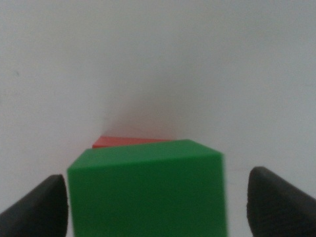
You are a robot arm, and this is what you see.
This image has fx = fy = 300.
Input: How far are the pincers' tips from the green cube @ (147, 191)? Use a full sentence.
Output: The separation between the fingertips and the green cube @ (147, 191) measures 14 mm.
